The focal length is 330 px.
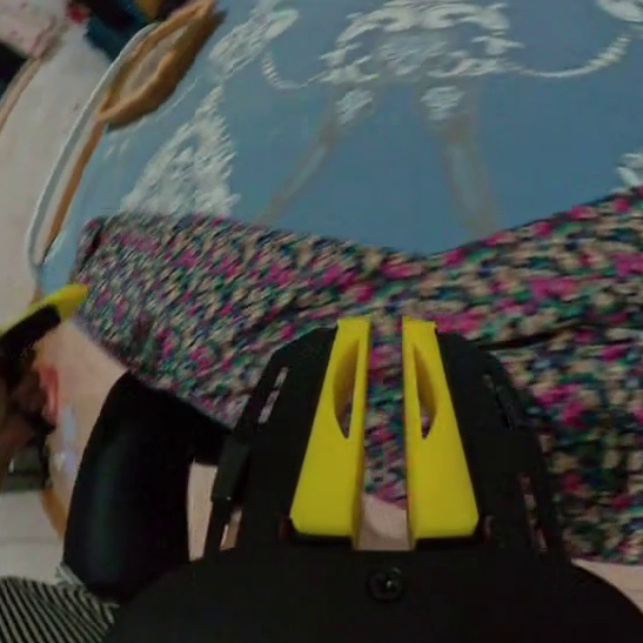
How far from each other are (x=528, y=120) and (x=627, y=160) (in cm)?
16.2

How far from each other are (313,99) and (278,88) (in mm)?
141

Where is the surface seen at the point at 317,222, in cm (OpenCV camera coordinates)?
(-0.9, -16.3, 53.9)

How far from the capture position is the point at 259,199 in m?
0.625

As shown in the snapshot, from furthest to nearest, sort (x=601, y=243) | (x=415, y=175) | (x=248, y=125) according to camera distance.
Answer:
1. (x=248, y=125)
2. (x=415, y=175)
3. (x=601, y=243)

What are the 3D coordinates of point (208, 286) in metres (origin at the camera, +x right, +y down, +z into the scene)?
(-0.209, -0.065, 0.599)

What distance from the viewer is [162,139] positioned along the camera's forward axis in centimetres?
93.0

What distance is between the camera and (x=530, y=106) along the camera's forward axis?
0.383m

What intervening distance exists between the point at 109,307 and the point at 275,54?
30.80 inches

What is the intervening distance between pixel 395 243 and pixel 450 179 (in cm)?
12.8

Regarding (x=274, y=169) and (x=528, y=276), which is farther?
(x=274, y=169)

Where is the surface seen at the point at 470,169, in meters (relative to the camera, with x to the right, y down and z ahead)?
(0.208, -0.225, 0.419)

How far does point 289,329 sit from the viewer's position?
1.613 ft

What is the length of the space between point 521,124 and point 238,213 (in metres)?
0.538

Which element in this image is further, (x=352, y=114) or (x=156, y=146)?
(x=156, y=146)

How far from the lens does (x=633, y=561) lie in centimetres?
20.5

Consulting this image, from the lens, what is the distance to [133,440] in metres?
0.588

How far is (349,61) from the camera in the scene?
1.947ft

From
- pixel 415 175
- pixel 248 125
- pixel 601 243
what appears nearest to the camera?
pixel 601 243

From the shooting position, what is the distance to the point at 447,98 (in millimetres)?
461

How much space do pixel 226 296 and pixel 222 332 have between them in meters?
0.062

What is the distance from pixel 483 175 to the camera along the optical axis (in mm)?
407

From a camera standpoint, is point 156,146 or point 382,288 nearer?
point 382,288
